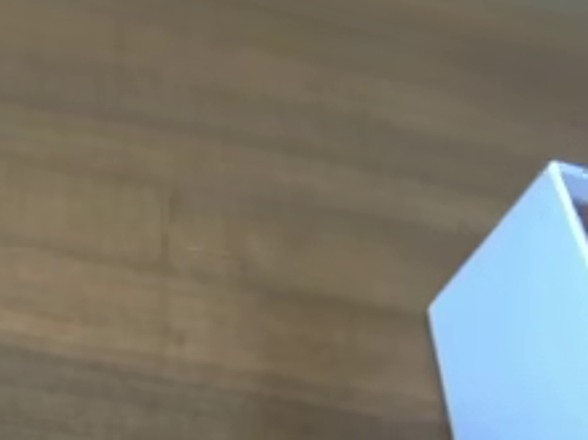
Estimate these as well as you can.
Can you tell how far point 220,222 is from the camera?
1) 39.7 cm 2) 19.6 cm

1)

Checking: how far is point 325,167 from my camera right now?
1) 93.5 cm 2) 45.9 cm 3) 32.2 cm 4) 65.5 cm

2)

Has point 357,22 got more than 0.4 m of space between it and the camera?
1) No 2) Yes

2)

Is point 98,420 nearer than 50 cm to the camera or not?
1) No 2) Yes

2)

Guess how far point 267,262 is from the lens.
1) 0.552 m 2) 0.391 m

2)

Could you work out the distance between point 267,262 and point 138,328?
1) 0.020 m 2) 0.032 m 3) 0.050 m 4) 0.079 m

4)

